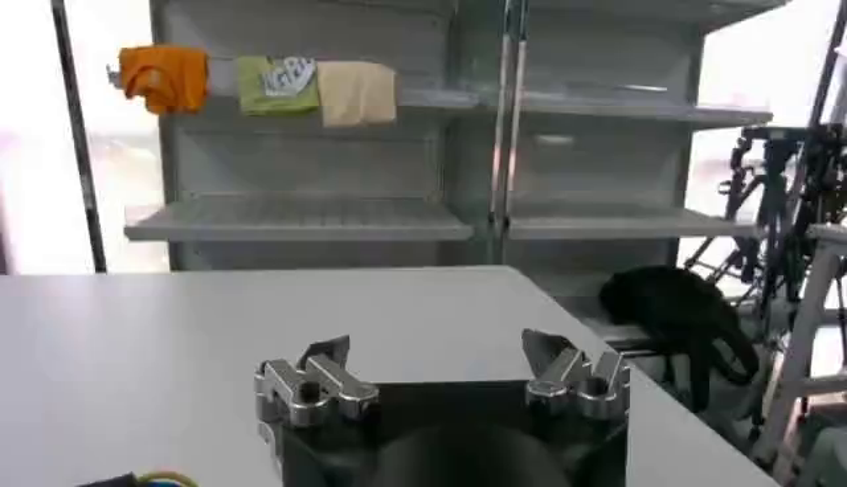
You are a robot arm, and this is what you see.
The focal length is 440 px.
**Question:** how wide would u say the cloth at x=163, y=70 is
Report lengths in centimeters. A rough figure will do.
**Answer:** The cloth at x=163, y=70 measures 19 centimeters across.

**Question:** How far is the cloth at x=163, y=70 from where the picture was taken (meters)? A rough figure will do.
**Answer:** The estimated depth of the cloth at x=163, y=70 from the camera is 1.00 meters.

